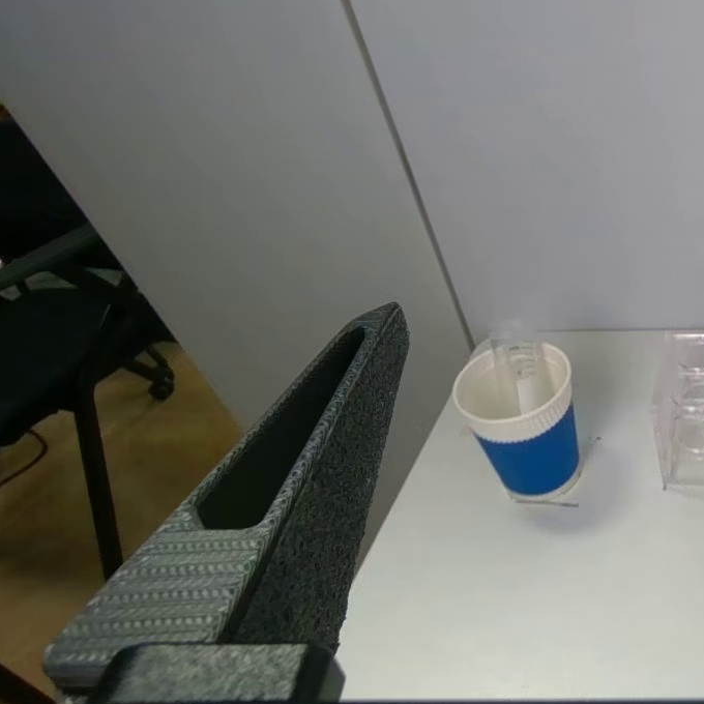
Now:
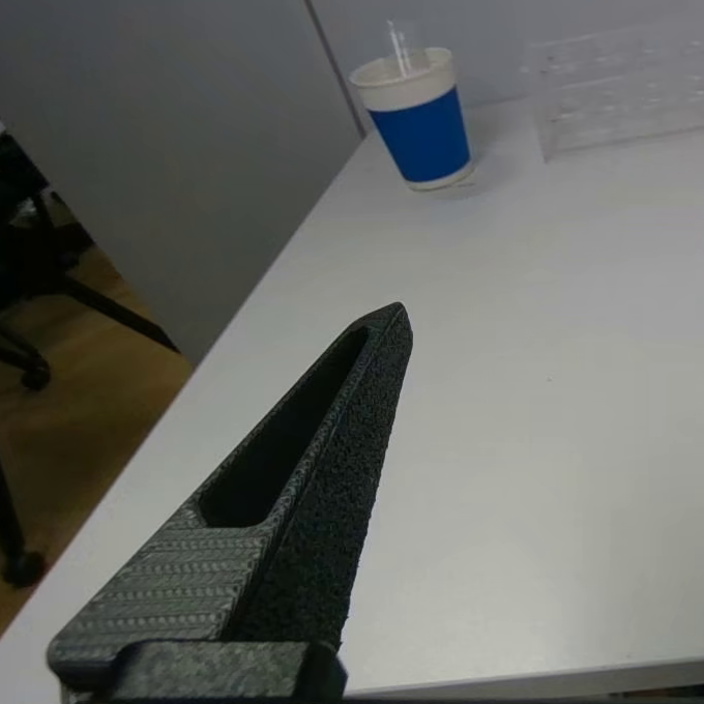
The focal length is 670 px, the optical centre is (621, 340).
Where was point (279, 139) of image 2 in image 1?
hidden
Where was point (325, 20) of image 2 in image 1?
[449, 238]
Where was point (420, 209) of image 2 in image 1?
[516, 538]
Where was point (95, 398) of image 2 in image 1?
[206, 421]
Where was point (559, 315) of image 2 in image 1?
out of view
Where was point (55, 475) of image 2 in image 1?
[160, 500]
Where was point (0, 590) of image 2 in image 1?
hidden
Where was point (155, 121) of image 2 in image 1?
[274, 286]
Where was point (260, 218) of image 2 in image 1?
hidden
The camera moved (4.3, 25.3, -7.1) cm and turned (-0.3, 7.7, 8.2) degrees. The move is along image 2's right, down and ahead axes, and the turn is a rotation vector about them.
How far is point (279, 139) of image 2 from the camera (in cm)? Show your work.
In image 1: hidden, so can't triangulate
Depth by eye ≈ 77.4 cm
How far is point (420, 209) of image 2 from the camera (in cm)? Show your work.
In image 1: (516, 538)
Lens distortion: small
Corrected for the turn = (516, 538) rotated by (0.3, -7.7, -8.2) degrees = (452, 559)
Shift in y = 559 - 209 = 350 px
Pixels from centre = 559 - 340 = 219 px
Depth = (focal length × move down - pixels from centre × move ahead) / shift = (670 × 25.3 - 219 × (-7.1)) / 350 = (16951 - (-1554.9)) / 350 = 18505.9 / 350 = 52.9 cm
